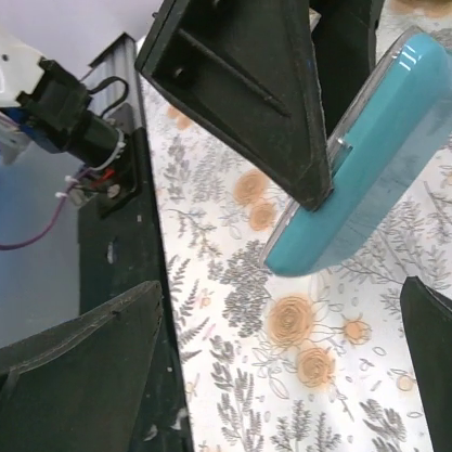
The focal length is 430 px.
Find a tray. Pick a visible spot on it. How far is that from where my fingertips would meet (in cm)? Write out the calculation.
Where the fingertips would meet: at (281, 291), depth ~ 14.9 cm
Tray: at (388, 151), depth ~ 15.3 cm
Ahead = object depth - fingertip depth = 15.3 - 14.9 = 0.4 cm
Right of the fingertips ~ 3.8 cm
Down from the fingertips ~ -5.0 cm
Total distance = sqrt(ahead**2 + right**2 + down**2) = sqrt(0.4**2 + 3.8**2 + (-5.0)**2) = 6.3 cm
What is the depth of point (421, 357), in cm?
12.9
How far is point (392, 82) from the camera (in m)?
0.141
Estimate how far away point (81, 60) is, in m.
0.769
